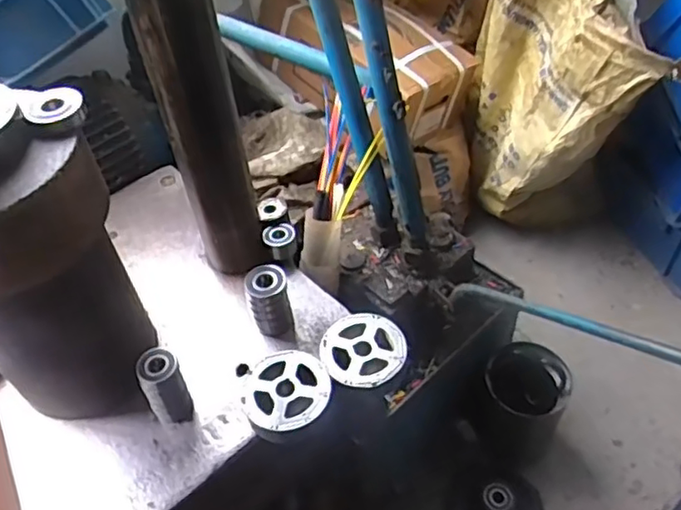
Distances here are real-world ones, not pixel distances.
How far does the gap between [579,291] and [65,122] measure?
1.024 meters

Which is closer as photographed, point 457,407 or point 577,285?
point 457,407

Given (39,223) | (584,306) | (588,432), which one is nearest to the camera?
(39,223)

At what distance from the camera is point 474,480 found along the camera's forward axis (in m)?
0.918

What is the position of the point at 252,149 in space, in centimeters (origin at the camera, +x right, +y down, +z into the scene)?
(-14.6, -17.5, 103.2)

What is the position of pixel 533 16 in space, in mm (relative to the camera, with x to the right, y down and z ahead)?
(321, -397, 1037)

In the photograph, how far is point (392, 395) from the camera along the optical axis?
2.540 feet

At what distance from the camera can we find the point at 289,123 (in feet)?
3.216

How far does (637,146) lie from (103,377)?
3.259ft

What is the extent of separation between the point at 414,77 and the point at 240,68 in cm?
31.9

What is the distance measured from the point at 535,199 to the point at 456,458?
1.947 ft

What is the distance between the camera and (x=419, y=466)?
911 millimetres

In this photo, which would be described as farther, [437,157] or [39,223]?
[437,157]

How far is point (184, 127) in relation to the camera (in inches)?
21.39

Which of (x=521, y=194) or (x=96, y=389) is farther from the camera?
(x=521, y=194)

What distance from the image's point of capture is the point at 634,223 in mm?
1232

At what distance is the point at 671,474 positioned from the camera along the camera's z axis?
95.5 cm

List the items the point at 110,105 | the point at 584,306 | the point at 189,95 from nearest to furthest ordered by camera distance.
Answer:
1. the point at 189,95
2. the point at 110,105
3. the point at 584,306

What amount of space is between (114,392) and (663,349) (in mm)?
468

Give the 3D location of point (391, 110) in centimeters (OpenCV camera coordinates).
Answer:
(5.1, -14.6, 62.6)

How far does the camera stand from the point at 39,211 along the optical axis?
406 millimetres

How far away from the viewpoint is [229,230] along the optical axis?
2.095 ft

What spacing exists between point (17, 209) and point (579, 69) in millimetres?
796
